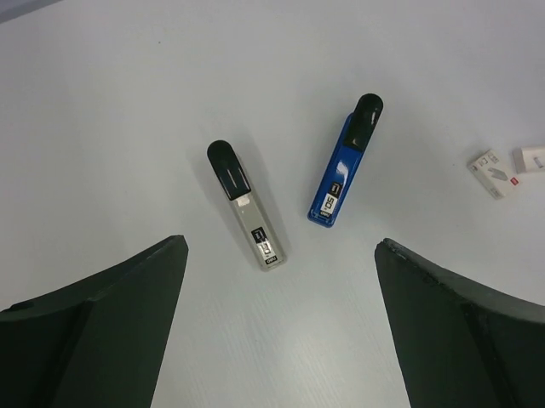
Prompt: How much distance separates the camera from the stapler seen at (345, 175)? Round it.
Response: 36 centimeters

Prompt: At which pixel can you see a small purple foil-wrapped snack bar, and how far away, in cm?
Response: I can't spot any small purple foil-wrapped snack bar.

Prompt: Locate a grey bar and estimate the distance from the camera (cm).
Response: (246, 208), 35 centimeters

